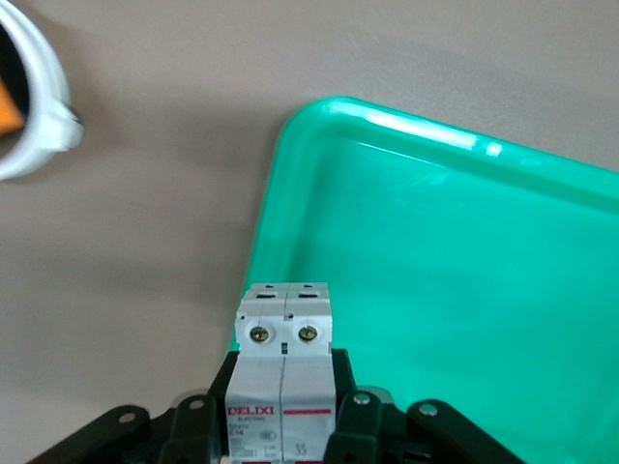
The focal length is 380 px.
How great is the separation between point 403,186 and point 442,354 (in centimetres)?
13.6

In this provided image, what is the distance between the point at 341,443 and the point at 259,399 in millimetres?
39

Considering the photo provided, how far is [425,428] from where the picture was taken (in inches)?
3.97

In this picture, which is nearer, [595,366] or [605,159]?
[605,159]

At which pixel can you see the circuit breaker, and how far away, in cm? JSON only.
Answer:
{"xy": [282, 371], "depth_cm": 13.3}

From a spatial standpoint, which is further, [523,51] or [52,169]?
[52,169]

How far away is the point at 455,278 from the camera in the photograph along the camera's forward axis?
0.884 ft

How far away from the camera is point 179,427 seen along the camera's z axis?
10.2cm

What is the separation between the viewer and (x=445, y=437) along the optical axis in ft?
0.315

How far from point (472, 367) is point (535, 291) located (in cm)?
7.5

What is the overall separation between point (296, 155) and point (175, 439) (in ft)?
0.560

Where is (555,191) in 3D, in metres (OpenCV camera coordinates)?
(0.159, -0.027, 0.241)

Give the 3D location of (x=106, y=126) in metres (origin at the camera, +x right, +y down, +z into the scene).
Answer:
(-0.138, -0.073, 0.251)

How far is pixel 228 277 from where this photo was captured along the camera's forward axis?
0.912ft

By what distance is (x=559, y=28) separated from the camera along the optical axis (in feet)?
0.731

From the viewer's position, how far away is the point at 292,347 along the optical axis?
0.466ft

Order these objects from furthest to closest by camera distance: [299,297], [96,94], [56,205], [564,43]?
1. [56,205]
2. [96,94]
3. [564,43]
4. [299,297]

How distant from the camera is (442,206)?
255mm
